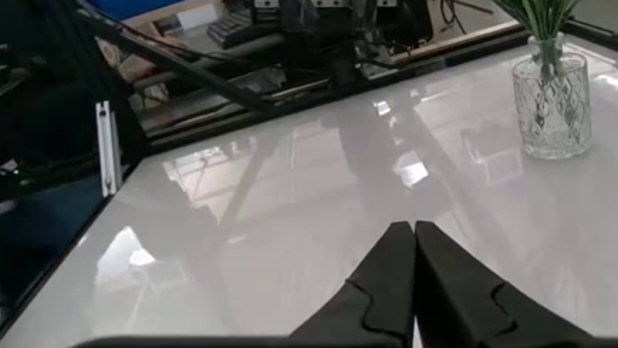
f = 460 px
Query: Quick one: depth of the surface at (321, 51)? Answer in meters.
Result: 0.729
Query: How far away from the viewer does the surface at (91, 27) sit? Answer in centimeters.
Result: 69.4
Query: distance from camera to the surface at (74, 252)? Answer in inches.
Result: 22.5
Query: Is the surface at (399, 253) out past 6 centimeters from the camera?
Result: Yes
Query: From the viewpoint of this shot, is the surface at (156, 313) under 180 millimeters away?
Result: No
